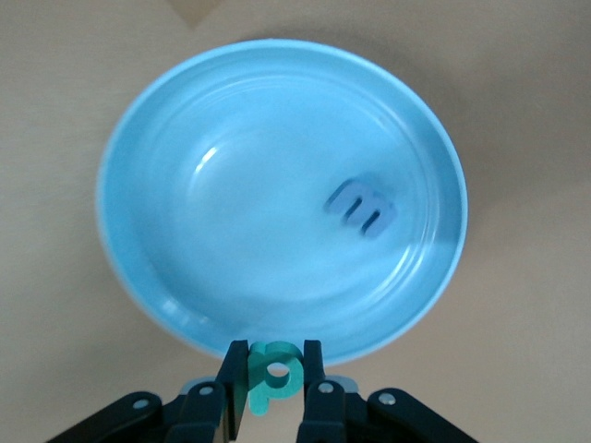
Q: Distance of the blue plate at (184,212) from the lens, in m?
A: 0.212 m
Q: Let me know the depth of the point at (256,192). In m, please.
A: 0.206 m
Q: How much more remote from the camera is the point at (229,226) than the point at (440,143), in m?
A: 0.044 m
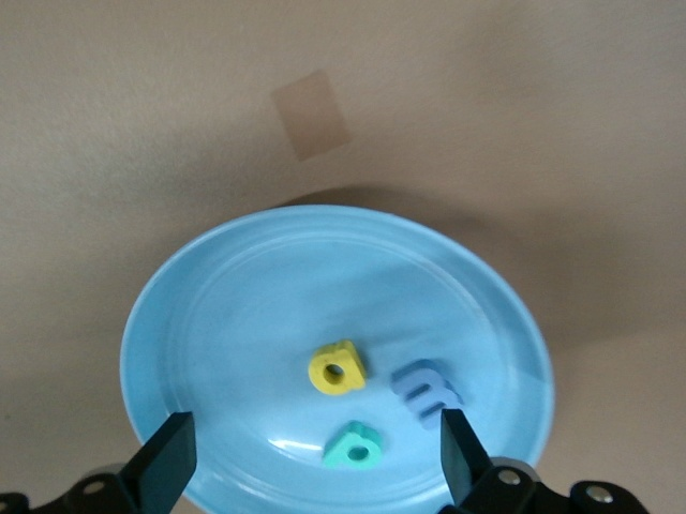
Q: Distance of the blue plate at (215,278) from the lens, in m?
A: 0.189 m
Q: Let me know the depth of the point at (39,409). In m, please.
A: 0.239 m
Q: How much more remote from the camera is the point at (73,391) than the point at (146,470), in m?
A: 0.118 m
